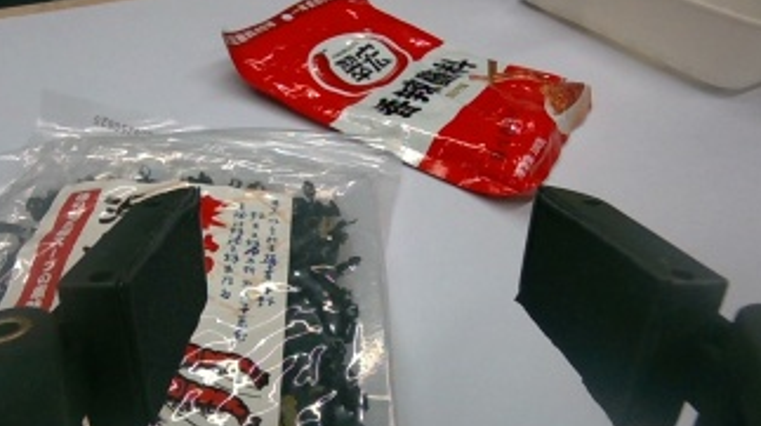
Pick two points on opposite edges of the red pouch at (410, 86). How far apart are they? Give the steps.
True span ≈ 21.5 cm
Edges: (263, 21), (559, 152)
Span in pixels = sqrt((559 - 263)^2 + (152 - 21)^2) = 324 px
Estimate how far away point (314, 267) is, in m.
0.20
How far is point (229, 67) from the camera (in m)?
0.35
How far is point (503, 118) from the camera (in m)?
0.29
